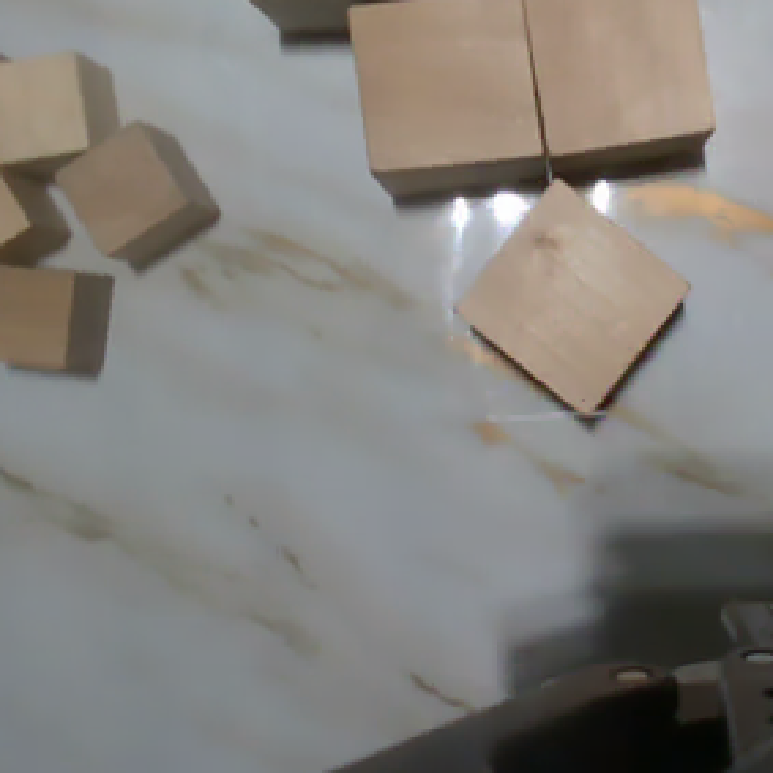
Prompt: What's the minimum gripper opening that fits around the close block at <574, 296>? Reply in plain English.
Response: The real width of the close block at <574, 296> is roughly 4.8 centimeters.

